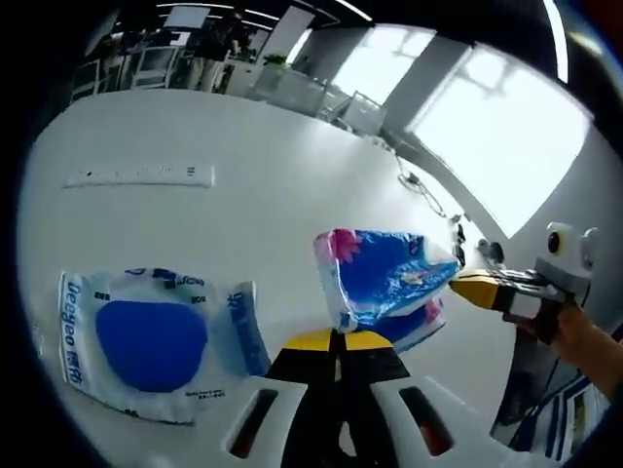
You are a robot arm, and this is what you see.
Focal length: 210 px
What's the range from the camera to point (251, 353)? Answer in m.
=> Approx. 0.134 meters.
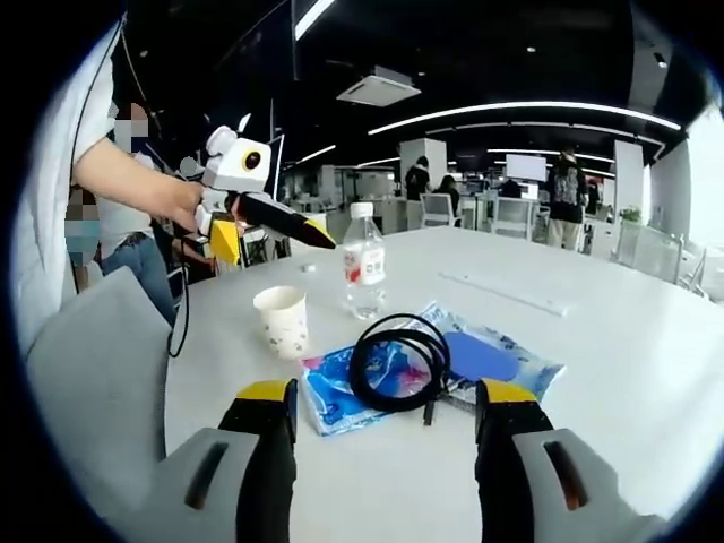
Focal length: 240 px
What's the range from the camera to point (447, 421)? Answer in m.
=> Approx. 0.184 meters.
